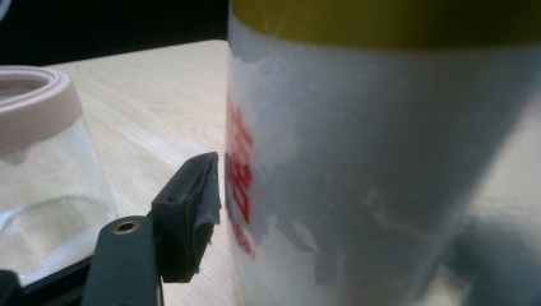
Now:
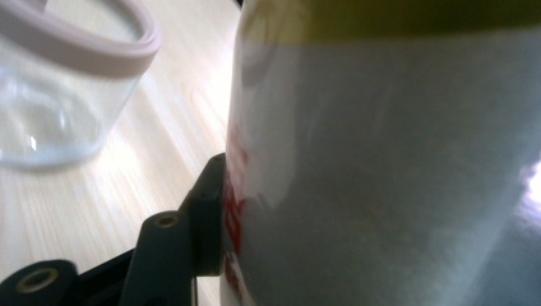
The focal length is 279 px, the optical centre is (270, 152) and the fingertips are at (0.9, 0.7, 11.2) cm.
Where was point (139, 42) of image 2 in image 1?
[37, 91]
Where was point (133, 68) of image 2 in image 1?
[59, 114]
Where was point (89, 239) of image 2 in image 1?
out of view
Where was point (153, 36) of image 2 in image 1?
[56, 81]
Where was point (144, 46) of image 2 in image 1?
[46, 91]
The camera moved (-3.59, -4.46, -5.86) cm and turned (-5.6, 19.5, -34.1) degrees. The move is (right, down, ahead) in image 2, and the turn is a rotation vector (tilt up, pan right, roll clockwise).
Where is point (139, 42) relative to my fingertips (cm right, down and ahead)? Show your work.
Same point in image 1: (37, 91)
Lens distortion: small
Corrected for the turn = (37, 91) rotated by (5.6, -19.5, 34.1) degrees = (-74, -194)
Disparity in y = -194 − 42 = -236 px
Pixels from centre = -194 − 152 = -346 px
Depth = (focal length × move down − pixels from centre × move ahead) ÷ disparity = (279 × (-4.46) − (-346) × (-5.86)) ÷ (-236) = (-1244.34 − 2027.56) ÷ (-236) = -3271.9 ÷ (-236) = 13.9 cm
Right of the camera = (x − centre x) × depth ÷ focal length = (139 − 270) × 13.9 ÷ 279 = -6.5 cm
Down from the camera = (y − centre y) × depth ÷ focal length = (42 − 152) × 13.9 ÷ 279 = -5.5 cm
From the fingertips = (right, down, depth) − fingertips = (-6.5, -5.5, 13.9) − (0.9, 0.7, 11.2) = (-7.4, -6.2, 2.7) cm
Would the fingertips close on that exact spot? no
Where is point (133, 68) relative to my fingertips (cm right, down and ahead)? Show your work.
Same point in image 1: (59, 114)
Lens distortion: small
Corrected for the turn = (59, 114) rotated by (5.6, -19.5, 34.1) degrees = (-55, -135)
Disparity in y = -135 − 68 = -203 px
Pixels from centre = -135 − 152 = -287 px
Depth = (focal length × move down − pixels from centre × move ahead) ÷ disparity = (279 × (-4.46) − (-287) × (-5.86)) ÷ (-203) = (-1244.34 − 1681.82) ÷ (-203) = -2926.16 ÷ (-203) = 14.4 cm
Right of the camera = (x − centre x) × depth ÷ focal length = (133 − 270) × 14.4 ÷ 279 = -7.1 cm
Down from the camera = (y − centre y) × depth ÷ focal length = (68 − 152) × 14.4 ÷ 279 = -4.3 cm
From the fingertips = (right, down, depth) − fingertips = (-7.1, -4.3, 14.4) − (0.9, 0.7, 11.2) = (-8.0, -5.0, 3.2) cm
Would the fingertips close on that exact spot? no
